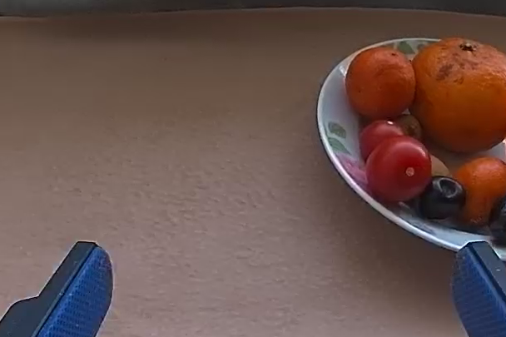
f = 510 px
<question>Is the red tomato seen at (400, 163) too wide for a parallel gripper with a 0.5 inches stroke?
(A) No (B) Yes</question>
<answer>(B) Yes</answer>
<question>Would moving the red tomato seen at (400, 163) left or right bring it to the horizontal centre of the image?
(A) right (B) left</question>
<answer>(B) left</answer>
